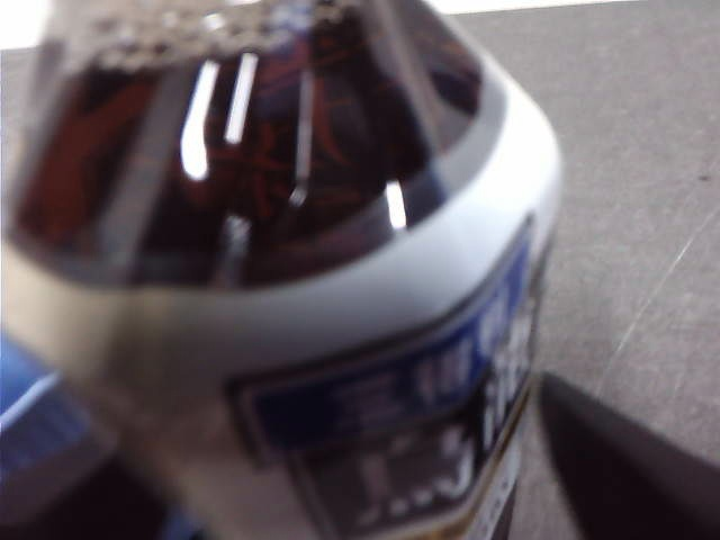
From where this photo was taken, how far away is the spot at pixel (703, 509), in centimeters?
6.9 cm.
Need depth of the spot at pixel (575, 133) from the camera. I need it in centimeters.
34.5 cm.
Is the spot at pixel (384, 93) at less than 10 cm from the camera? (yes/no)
No.
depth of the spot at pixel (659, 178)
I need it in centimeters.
30.0 cm.
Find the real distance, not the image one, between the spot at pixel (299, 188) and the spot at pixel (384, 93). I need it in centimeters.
9.6 cm.
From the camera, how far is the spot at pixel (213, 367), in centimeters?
11.6 cm.
